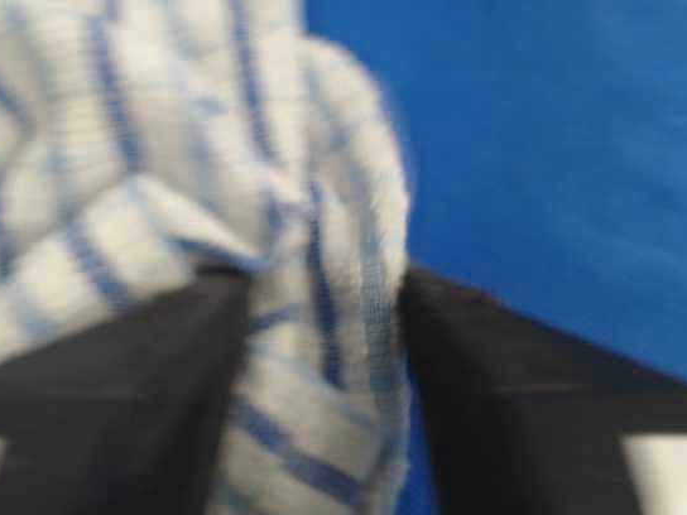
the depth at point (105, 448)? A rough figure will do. 9cm
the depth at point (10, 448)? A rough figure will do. 9cm
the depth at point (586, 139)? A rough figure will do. 16cm
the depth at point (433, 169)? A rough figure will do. 16cm
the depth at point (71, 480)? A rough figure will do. 9cm
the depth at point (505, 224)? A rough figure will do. 16cm
